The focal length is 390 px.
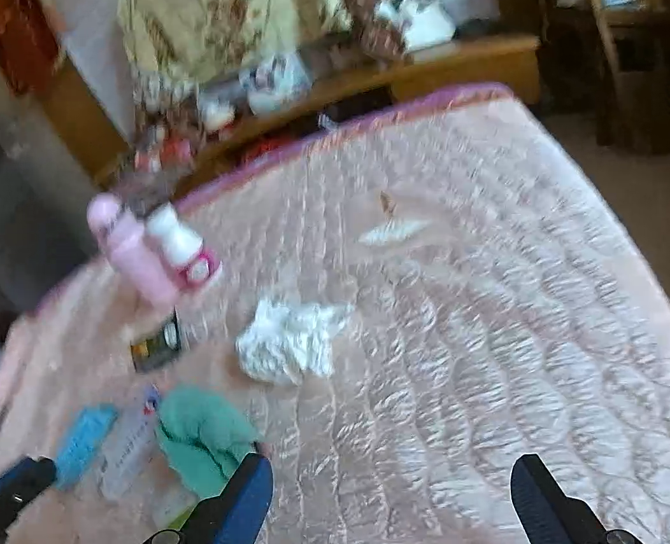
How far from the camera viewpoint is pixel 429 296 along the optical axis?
287 mm

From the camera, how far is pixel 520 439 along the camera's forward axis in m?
0.178

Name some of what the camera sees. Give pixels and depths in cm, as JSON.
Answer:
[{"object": "pink quilted bed", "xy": [446, 353], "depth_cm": 24.3}]

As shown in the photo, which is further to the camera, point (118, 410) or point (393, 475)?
point (118, 410)

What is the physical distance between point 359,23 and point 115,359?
127.5cm

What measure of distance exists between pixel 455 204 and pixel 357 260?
109 mm

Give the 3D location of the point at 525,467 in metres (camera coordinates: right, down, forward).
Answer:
(0.052, 0.052, 0.088)

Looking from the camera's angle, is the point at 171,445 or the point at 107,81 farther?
the point at 107,81

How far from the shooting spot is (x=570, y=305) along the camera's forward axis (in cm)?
22.5

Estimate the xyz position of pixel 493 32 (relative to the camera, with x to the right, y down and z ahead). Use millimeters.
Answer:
(560, -985, 1248)

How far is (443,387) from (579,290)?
0.118 metres

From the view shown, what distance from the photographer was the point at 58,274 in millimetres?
1676

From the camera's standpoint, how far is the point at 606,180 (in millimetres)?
978

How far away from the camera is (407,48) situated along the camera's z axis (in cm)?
136.1

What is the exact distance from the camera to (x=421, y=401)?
0.224 meters

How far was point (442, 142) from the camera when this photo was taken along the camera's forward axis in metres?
0.487

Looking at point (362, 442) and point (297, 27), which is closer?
point (362, 442)

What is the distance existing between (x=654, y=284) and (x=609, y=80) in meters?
1.132
